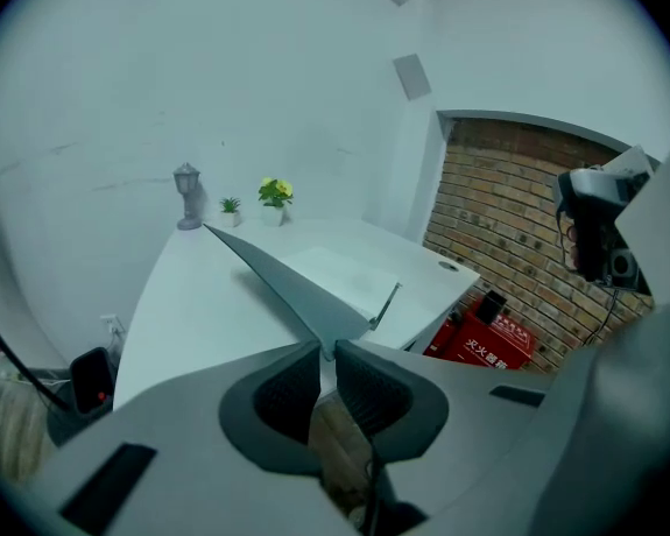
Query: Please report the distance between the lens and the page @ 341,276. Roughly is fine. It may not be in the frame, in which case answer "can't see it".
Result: 0.31 meters.
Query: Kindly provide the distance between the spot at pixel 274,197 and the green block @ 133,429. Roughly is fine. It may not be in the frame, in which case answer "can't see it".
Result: can't see it
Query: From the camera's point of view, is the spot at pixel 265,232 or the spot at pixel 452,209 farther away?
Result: The spot at pixel 452,209.
